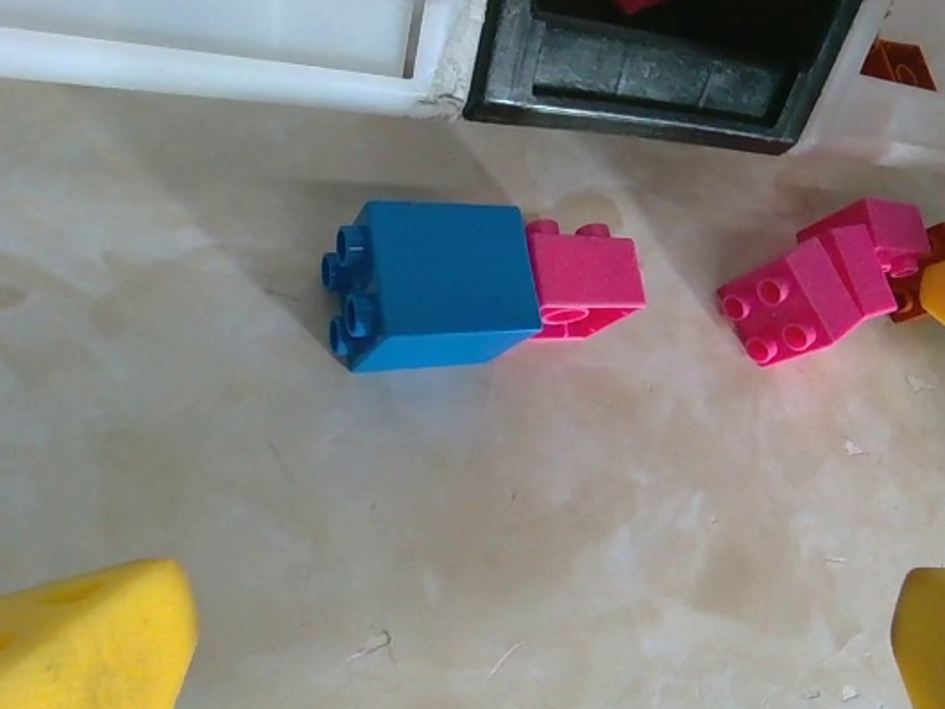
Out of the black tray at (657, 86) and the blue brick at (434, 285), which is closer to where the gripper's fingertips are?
The blue brick
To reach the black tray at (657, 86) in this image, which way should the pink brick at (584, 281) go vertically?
Up
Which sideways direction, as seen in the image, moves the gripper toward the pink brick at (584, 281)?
Right
